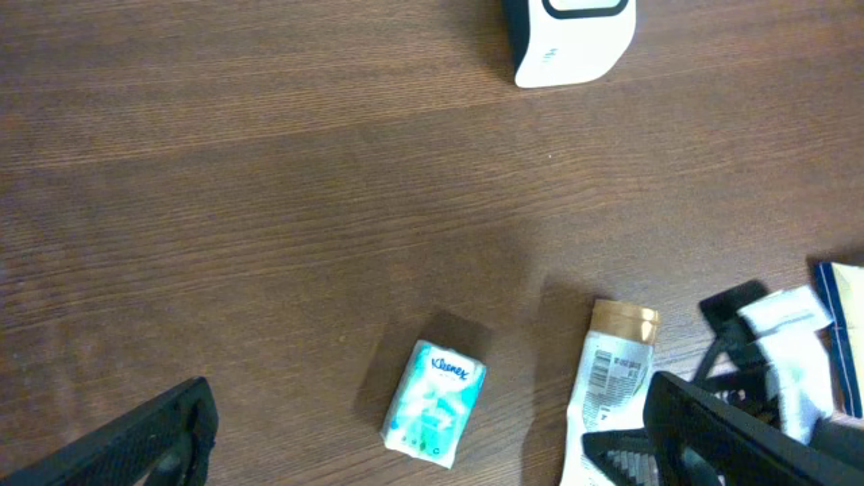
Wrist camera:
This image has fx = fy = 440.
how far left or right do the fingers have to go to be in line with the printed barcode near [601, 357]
12.8 centimeters to the right
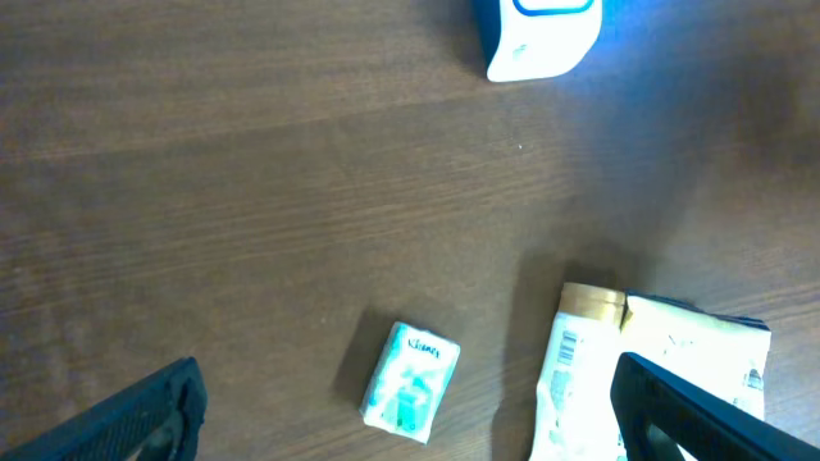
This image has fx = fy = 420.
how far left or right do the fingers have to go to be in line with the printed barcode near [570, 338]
12.8 centimeters to the right
